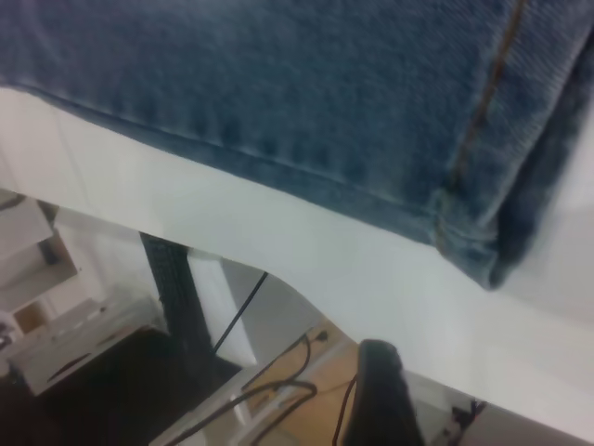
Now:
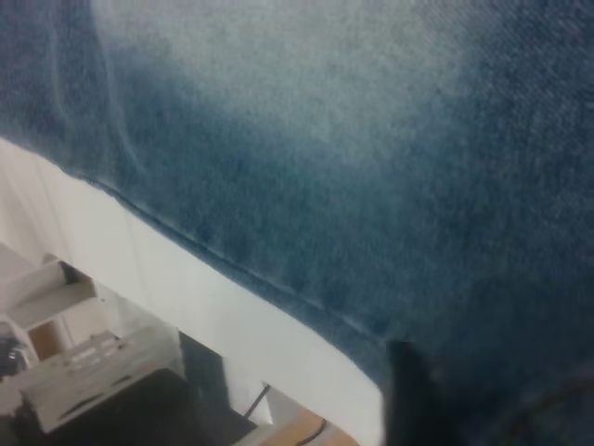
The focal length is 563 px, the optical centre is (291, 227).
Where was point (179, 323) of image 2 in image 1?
[147, 225]
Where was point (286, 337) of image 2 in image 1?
[235, 205]
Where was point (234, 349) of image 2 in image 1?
[195, 234]
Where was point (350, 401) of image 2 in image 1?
[294, 249]
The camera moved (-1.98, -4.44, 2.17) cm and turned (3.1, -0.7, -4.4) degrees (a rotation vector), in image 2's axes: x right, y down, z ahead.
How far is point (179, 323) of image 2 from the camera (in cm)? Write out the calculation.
In image 1: (147, 225)
Lens distortion: small
Without the rotation = (147, 225) rotated by (-3.1, 0.7, 4.4) degrees = (154, 245)
Shift in y = 245 - 323 = -78 px
Pixels from centre = 245 - 227 = 18 px
Depth = (focal length × move down - pixels from centre × move ahead) / shift = (563 × (-4.44) - 18 × 2.17) / (-78) = (-2499.72 - 39.06) / (-78) = -2538.78 / (-78) = 32.5 cm
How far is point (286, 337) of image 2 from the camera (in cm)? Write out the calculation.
In image 1: (235, 205)
Lens distortion: small
Without the rotation = (235, 205) rotated by (-3.1, 0.7, 4.4) degrees = (243, 231)
Shift in y = 231 - 337 = -106 px
Pixels from centre = 231 - 227 = 4 px
Depth = (focal length × move down - pixels from centre × move ahead) / shift = (563 × (-4.44) - 4 × 2.17) / (-106) = (-2499.72 - 8.68) / (-106) = -2508.4 / (-106) = 23.7 cm
